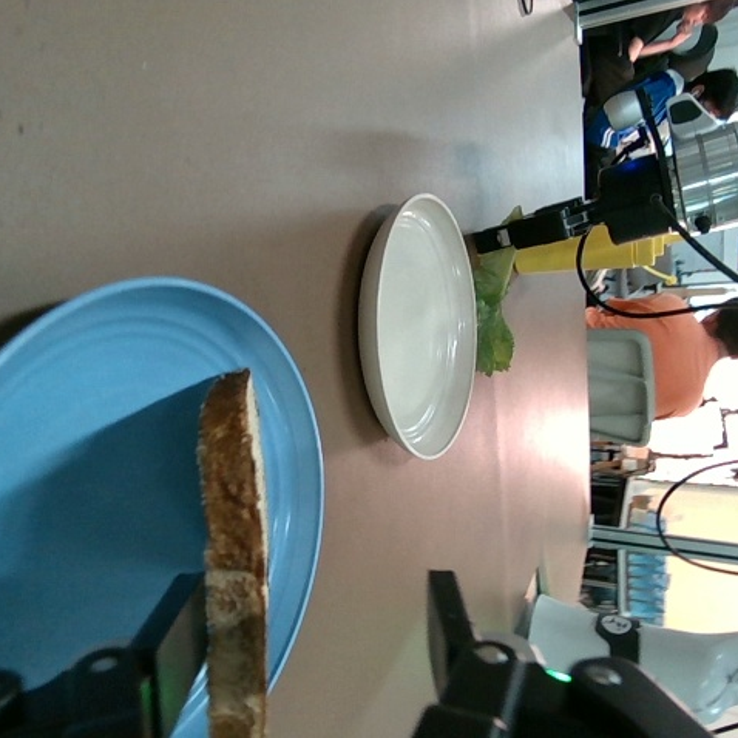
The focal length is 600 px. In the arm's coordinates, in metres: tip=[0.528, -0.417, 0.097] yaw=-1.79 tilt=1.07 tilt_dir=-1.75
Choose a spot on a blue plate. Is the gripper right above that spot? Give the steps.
Blue plate: at (48, 521)
Going straight down, the gripper lands at: (87, 547)
Error right in the image ~ -0.014 m
Error up in the image ~ 0.013 m
Image right, in the arm's axes = (cos(yaw), sin(yaw)) = (cos(-1.79), sin(-1.79)) = (-0.217, -0.976)
Image up, in the arm's axes = (-sin(yaw), cos(yaw)) = (0.976, -0.217)
Move = error right * image right + error up * image up = -0.014 * (-0.217, -0.976) + 0.013 * (0.976, -0.217) = (0.016, 0.011) m
New position = tip + move = (0.528, -0.417) + (0.016, 0.011) = (0.544, -0.406) m
Length of the move = sqrt(0.016**2 + 0.011**2) = 0.019 m
Lined up (within 0.02 m)? 0.019 < 0.02, so yes
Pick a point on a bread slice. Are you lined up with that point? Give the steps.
Bread slice: at (230, 453)
Going straight down, the gripper lands at: (87, 547)
Error right in the image ~ -0.011 m, after correcting for the viewing angle (in raw pixels, the point is right of the landing spot)
Error up in the image ~ 0.042 m
Image right, in the arm's axes = (cos(yaw), sin(yaw)) = (cos(-1.79), sin(-1.79)) = (-0.217, -0.976)
Image up, in the arm's axes = (-sin(yaw), cos(yaw)) = (0.976, -0.217)
Move = error right * image right + error up * image up = -0.011 * (-0.217, -0.976) + 0.042 * (0.976, -0.217) = (0.043, 0.002) m
New position = tip + move = (0.528, -0.417) + (0.043, 0.002) = (0.571, -0.415) m
Length of the move = sqrt(0.043**2 + 0.002**2) = 0.043 m
Lined up (within 0.02 m)? 0.043 >= 0.02, so no
